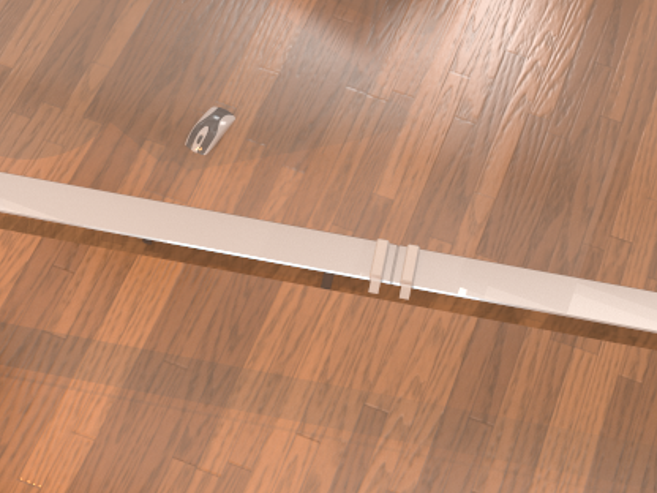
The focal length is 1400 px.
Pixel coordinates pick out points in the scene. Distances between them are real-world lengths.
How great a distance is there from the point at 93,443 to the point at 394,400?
1.69 ft

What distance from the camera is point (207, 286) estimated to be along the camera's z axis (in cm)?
257

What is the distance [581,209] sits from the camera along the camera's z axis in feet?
5.87

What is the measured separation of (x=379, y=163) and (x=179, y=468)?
2.69 ft

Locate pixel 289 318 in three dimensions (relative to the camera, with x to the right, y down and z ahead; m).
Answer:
(-0.07, 0.13, 2.54)

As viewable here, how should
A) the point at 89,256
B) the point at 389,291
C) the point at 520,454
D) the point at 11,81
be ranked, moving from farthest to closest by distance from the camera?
1. the point at 89,256
2. the point at 520,454
3. the point at 11,81
4. the point at 389,291

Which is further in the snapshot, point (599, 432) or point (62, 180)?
point (599, 432)

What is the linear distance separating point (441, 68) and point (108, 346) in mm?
921

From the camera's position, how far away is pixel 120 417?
2450 millimetres

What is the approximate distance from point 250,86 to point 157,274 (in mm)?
781

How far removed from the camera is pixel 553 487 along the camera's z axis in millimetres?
2398

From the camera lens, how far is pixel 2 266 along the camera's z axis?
2.59 m

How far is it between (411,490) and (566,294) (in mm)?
763

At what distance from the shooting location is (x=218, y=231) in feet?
5.80

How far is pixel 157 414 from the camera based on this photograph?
8.05ft

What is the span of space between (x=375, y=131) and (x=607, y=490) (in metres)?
0.89

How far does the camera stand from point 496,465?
7.92 feet

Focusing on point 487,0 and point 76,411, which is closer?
point 487,0

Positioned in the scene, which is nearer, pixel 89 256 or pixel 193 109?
pixel 193 109

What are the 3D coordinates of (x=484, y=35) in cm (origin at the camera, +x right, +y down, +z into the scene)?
(22, -29, 192)

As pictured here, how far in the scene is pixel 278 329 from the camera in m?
2.53

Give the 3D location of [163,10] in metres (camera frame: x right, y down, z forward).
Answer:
(-0.23, -0.33, 1.93)

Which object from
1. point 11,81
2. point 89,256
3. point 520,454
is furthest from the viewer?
point 89,256
